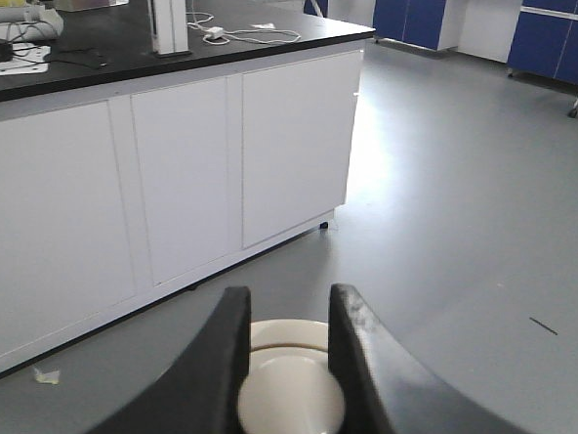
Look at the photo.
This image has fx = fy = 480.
[request] Compare the surface at (91, 100) with the surface at (446, 361): which one is closer to the camera?
[reply] The surface at (91, 100) is in front.
[request] Compare the surface at (130, 326) with the surface at (484, 108): which one is closer to the camera?
[reply] The surface at (130, 326) is in front.
[request] Compare the surface at (482, 432) with the surface at (176, 55): which one is closer to the camera?
[reply] The surface at (482, 432) is in front.
[request] Between the surface at (484, 108) and the surface at (130, 326), what's the distance?
[reply] Just about 2.84 meters.
[request] Distance, the surface at (482, 432) to the surface at (176, 55)?
[reply] Best guess: 1.33 meters.
